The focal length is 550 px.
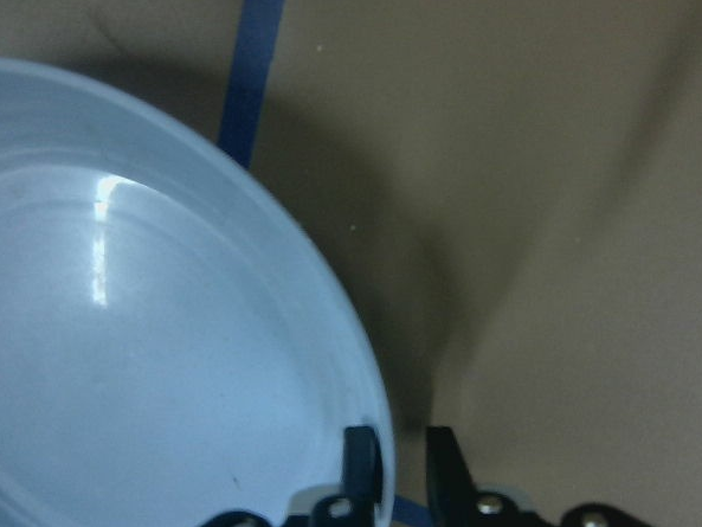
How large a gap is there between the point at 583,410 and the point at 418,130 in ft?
0.286

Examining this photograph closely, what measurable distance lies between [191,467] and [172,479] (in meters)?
0.010

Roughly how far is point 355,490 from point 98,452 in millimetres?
112

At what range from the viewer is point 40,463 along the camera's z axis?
0.199 metres

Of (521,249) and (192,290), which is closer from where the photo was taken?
(521,249)

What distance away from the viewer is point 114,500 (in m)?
0.196

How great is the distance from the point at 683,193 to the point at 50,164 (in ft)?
0.536

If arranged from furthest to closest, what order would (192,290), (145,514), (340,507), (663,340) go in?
1. (145,514)
2. (192,290)
3. (663,340)
4. (340,507)

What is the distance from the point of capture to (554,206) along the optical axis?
0.133 metres

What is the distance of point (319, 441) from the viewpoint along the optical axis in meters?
0.162

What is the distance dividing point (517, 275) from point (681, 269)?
0.124ft

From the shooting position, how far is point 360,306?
15.3 cm

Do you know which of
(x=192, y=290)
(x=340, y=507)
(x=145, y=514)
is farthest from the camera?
(x=145, y=514)

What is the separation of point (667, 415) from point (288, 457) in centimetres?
10.7

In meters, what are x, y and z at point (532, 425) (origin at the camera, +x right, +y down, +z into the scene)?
(0.051, 0.045, 0.154)

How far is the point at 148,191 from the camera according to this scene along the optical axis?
152 mm

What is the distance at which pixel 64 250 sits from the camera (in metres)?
0.165

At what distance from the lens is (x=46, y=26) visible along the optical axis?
14.7 cm

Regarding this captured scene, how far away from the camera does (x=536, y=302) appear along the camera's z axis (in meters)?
0.142

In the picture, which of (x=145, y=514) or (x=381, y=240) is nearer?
(x=381, y=240)

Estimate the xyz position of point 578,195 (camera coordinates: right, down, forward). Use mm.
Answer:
(54, -16, 131)

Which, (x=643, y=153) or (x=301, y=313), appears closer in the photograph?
(x=643, y=153)

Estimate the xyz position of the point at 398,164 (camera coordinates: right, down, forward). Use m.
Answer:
(0.012, -0.025, 0.137)
